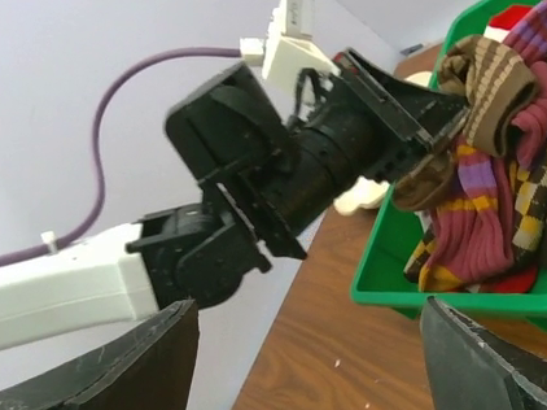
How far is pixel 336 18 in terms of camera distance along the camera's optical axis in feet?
2.849

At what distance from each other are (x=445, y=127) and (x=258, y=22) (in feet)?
1.662

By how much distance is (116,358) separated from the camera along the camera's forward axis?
97 millimetres

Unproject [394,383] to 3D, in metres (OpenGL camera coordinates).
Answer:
(0.116, -0.170, -0.468)

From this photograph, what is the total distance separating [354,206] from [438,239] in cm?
26.8

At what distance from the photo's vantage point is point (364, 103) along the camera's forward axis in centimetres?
37.0

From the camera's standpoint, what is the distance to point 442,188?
0.393 m

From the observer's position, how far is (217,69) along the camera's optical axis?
2.591 ft

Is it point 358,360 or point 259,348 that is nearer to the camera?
point 358,360

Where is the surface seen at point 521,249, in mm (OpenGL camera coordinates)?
(180, -32, -356)

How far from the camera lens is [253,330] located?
2.578 feet

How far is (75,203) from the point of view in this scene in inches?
28.23

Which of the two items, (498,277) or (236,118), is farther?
(498,277)

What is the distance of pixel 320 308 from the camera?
0.670 meters

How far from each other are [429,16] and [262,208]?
584 millimetres

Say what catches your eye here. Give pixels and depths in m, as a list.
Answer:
- bin (497, 282): 0.383 m

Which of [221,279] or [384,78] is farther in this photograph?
[384,78]

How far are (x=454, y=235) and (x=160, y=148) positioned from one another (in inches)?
19.31
